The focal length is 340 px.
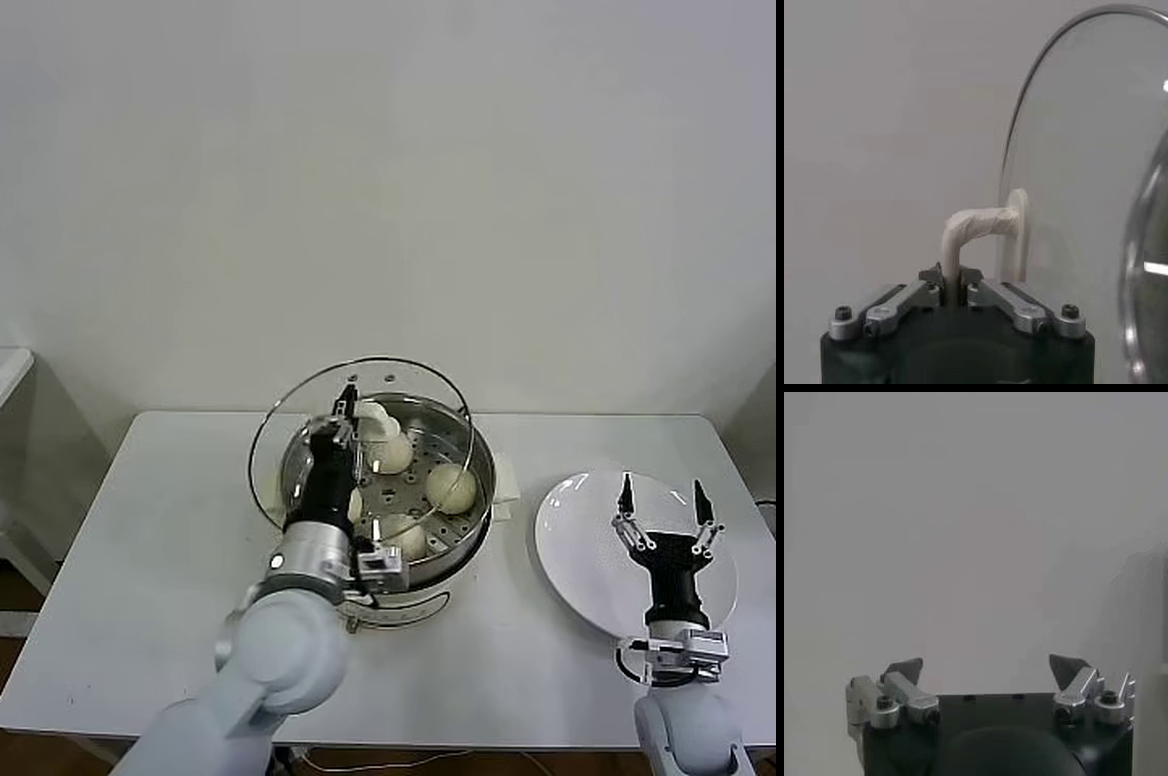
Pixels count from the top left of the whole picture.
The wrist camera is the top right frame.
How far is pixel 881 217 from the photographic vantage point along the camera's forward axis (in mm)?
455

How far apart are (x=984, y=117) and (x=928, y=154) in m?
0.094

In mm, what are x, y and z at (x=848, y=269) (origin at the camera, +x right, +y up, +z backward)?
(-177, -107, -454)

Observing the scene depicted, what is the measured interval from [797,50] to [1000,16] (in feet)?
0.963

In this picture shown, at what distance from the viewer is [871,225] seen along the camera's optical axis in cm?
45.5

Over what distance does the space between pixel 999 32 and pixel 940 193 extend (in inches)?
9.68

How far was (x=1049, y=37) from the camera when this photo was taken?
50.4cm

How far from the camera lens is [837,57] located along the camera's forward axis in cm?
45.8

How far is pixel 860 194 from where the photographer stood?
454mm

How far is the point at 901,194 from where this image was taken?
45.9 cm

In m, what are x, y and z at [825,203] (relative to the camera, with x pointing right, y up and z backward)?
(-0.209, -0.017, -0.452)

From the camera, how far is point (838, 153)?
0.453 meters

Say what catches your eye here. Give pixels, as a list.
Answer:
- cover (1094, 187)

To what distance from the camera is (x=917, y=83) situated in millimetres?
473

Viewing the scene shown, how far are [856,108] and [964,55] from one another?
0.168m
